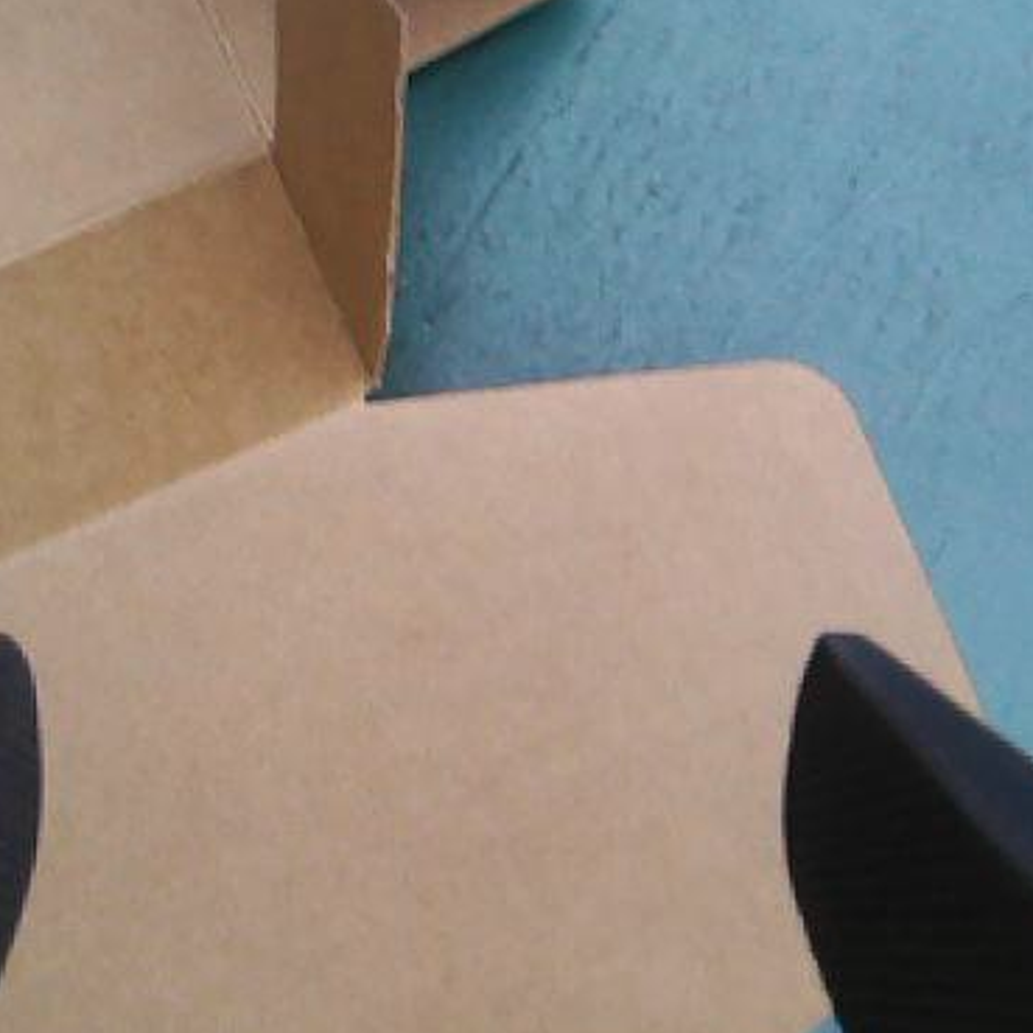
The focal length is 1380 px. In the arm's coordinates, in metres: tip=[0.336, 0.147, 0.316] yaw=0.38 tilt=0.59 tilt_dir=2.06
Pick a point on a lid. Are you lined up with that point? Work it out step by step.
Lid: pixel (424, 603)
Going straight down, the gripper lands at: (455, 703)
Offset right in the image ≈ -0.008 m
Offset up in the image ≈ 0.025 m
Image right, in the arm's axes = (cos(yaw), sin(yaw)) = (cos(0.38), sin(0.38)) = (0.929, 0.371)
Image up, in the arm's axes = (-sin(yaw), cos(yaw)) = (-0.371, 0.929)
Move = offset right × image right + offset up × image up = -0.008 × (0.929, 0.371) + 0.025 × (-0.371, 0.929) = (-0.017, 0.020) m
Goal = tip + move = (0.336, 0.147) + (-0.017, 0.020) = (0.319, 0.167) m
Distance to move = √((-0.017)² + 0.020²) = 0.026 m
Lined up (within 0.02 m)? 0.026 ≥ 0.02, so no
